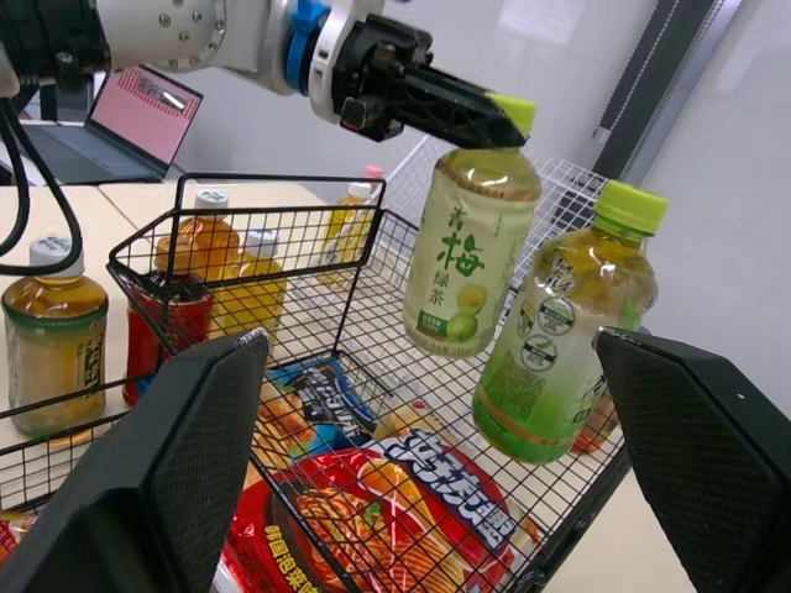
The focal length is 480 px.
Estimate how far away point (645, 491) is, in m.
0.086
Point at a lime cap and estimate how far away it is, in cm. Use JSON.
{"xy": [627, 204], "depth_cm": 21.1}
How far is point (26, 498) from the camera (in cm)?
30.5
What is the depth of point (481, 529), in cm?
29.6
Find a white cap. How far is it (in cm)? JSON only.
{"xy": [262, 241], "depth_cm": 39.5}
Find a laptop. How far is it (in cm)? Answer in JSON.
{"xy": [127, 101], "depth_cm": 117.6}
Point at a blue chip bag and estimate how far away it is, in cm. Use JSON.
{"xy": [319, 416], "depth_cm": 34.3}
